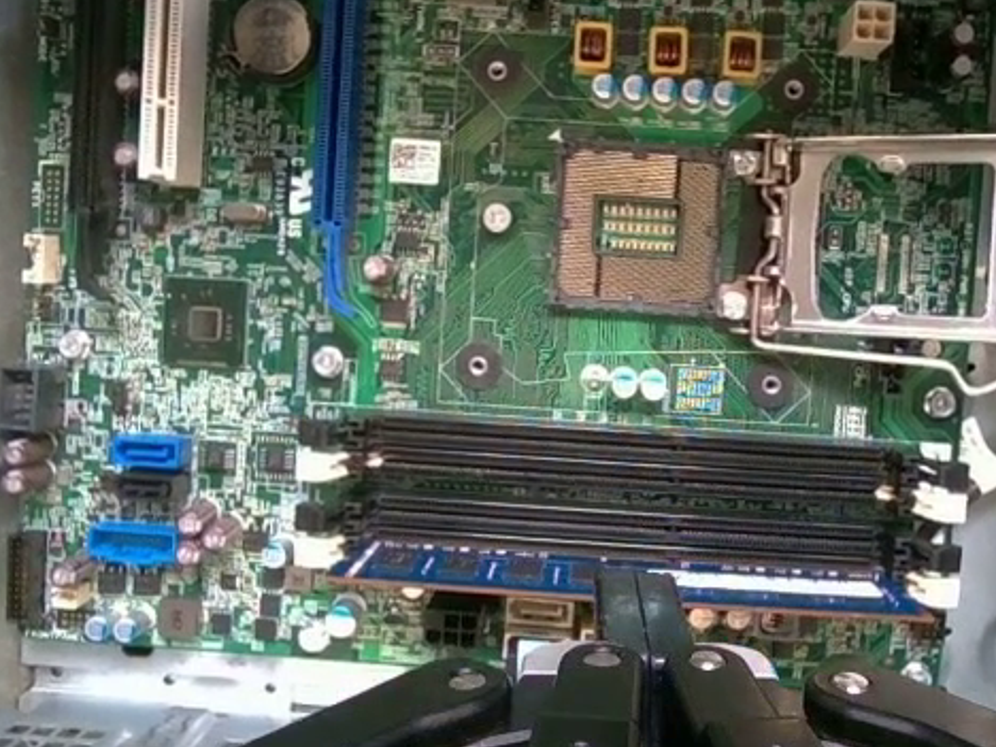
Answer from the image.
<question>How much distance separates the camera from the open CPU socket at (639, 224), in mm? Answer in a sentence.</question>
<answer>Along the camera's viewing axis, the open CPU socket at (639, 224) is 213 mm out.</answer>
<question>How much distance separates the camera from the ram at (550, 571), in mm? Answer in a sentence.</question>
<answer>Along the camera's viewing axis, the ram at (550, 571) is 200 mm out.</answer>
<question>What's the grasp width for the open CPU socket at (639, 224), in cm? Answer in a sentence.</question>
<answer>Edge to edge, the open CPU socket at (639, 224) spans 4.0 cm.</answer>
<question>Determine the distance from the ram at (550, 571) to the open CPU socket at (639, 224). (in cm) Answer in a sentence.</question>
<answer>The vector from the ram at (550, 571) to the open CPU socket at (639, 224) has a length of 8.8 cm.</answer>
